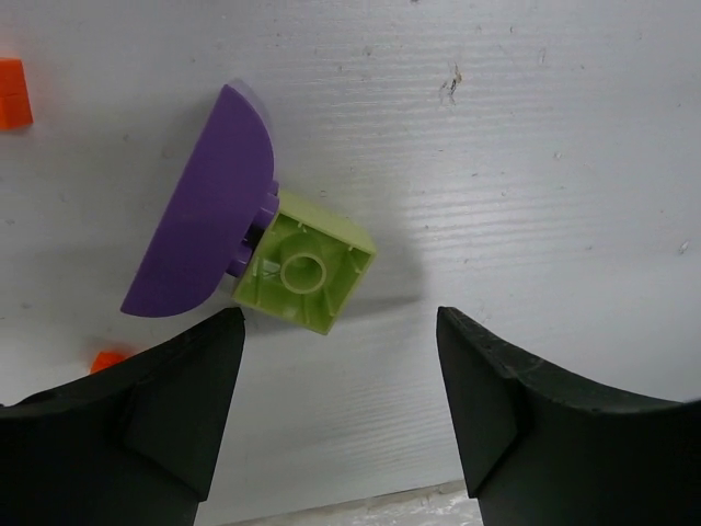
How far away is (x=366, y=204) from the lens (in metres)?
0.140

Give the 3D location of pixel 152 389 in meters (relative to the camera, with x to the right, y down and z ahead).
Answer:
(-0.040, 0.024, 0.084)

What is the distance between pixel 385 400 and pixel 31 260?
135 millimetres

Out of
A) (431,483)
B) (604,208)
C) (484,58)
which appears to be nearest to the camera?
(484,58)

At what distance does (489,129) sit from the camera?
0.136m

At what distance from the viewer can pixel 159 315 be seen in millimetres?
112

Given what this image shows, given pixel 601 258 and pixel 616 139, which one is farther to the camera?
pixel 601 258

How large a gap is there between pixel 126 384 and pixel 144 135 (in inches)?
2.86

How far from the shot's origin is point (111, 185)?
0.125 metres

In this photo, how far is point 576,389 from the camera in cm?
7.4

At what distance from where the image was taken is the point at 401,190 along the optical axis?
0.140 meters

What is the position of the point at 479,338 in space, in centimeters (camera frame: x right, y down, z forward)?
(3.2, 1.7, 10.8)

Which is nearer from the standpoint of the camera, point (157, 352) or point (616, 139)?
point (157, 352)

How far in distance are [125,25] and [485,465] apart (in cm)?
13.7

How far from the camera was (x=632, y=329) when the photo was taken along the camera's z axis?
18.5 centimetres

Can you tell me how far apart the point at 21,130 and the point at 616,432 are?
148 mm

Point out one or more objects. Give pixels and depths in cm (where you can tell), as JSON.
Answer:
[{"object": "lime green brick", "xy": [301, 262], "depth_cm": 12.6}, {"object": "orange brick", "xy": [12, 92]}, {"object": "purple curved lego", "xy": [203, 209], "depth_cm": 10.2}]

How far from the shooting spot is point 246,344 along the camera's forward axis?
15.6cm
